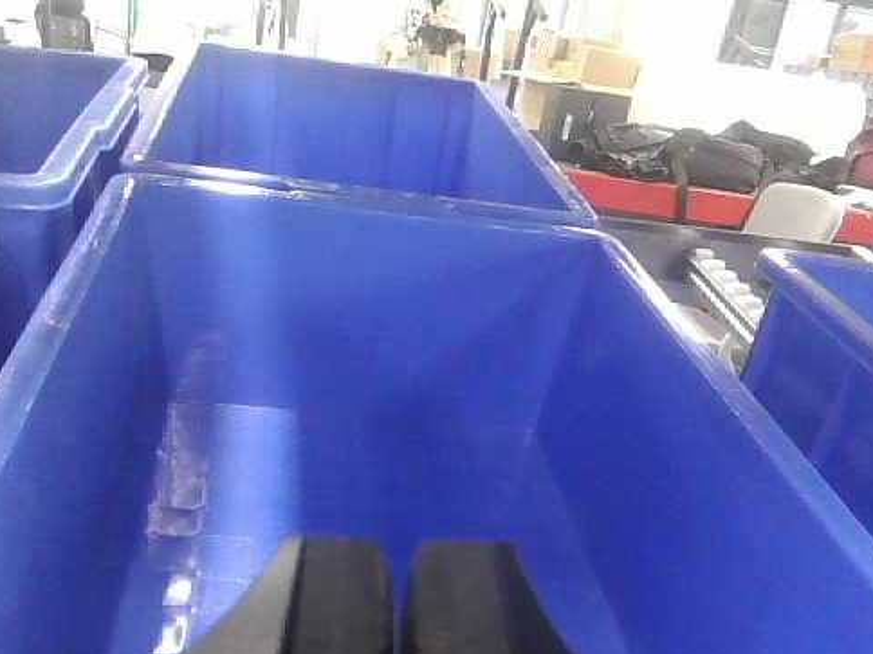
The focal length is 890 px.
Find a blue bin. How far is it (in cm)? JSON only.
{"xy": [278, 121], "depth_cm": 104.8}
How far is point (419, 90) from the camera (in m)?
1.04
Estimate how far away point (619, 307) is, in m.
0.58
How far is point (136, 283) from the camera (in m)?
0.57
